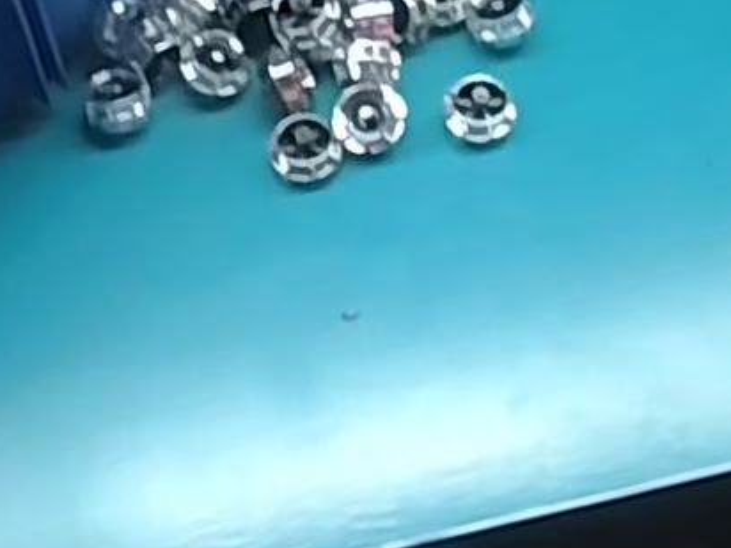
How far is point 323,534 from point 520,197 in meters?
0.138

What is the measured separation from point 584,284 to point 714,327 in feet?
0.142

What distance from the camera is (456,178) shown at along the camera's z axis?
43.2cm

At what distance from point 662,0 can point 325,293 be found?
179mm

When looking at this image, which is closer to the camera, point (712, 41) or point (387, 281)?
point (387, 281)

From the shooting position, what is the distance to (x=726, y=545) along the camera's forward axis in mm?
697

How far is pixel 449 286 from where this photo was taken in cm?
41.3

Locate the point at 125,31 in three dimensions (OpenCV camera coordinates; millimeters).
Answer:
(-89, -90, 438)

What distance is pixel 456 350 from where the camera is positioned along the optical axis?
0.402 meters

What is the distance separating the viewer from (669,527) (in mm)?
709

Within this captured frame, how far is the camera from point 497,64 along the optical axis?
0.454m

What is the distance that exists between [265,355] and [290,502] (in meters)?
0.051

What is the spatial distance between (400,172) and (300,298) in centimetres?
6.0

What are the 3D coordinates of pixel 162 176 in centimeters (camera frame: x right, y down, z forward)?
(-7.4, -3.6, 43.5)

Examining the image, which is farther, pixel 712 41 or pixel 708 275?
pixel 712 41

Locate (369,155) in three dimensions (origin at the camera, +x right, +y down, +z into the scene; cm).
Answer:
(0.1, -4.3, 43.3)

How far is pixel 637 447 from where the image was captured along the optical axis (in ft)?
1.280

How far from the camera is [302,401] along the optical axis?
39.7 centimetres

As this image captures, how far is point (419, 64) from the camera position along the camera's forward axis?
1.493 feet

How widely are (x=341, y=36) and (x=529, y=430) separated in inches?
6.16
